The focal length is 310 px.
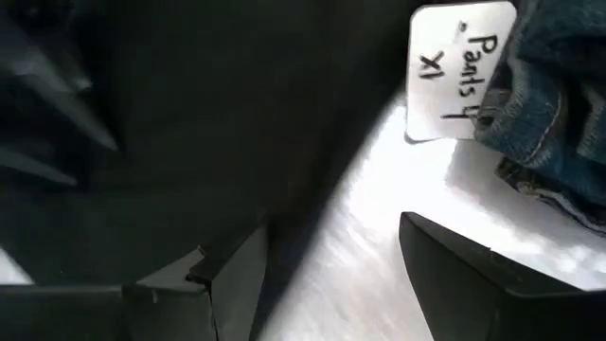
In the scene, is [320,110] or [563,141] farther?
[320,110]

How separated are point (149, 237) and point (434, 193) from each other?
0.162 meters

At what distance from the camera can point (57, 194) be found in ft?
0.685

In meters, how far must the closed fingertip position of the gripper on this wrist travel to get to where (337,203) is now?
0.045

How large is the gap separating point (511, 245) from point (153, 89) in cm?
20.8

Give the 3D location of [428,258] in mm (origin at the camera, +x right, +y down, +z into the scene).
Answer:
(34, 24, 84)

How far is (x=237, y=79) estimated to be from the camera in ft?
0.573

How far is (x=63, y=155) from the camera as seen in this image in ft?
0.666

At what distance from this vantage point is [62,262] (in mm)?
200

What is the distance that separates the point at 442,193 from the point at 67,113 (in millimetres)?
221

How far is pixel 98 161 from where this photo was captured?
7.95 inches

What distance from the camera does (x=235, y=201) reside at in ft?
0.558

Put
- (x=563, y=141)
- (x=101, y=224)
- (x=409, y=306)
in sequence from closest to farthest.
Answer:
(x=563, y=141) → (x=409, y=306) → (x=101, y=224)

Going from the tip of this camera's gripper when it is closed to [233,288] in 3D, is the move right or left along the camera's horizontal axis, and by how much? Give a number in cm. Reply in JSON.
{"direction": "left", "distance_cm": 2.7}

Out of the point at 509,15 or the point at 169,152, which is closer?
the point at 509,15

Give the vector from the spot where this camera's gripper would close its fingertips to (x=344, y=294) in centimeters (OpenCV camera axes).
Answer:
(0.8, 4.0, 3.7)

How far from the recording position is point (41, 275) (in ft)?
0.667

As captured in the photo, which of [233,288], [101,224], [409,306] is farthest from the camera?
[101,224]

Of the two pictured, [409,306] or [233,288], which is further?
[409,306]

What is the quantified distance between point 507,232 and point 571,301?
0.099 metres

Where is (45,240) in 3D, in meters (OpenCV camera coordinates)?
(-0.177, 0.047, 0.207)

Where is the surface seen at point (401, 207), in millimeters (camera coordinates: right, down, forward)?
(46, 17, 145)

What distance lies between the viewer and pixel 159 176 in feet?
0.614

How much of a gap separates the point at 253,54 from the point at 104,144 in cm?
11.6

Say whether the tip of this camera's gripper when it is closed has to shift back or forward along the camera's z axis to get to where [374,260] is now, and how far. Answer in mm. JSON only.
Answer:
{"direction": "forward", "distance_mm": 36}

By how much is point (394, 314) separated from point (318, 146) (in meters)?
0.087

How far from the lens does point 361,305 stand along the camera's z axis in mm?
143
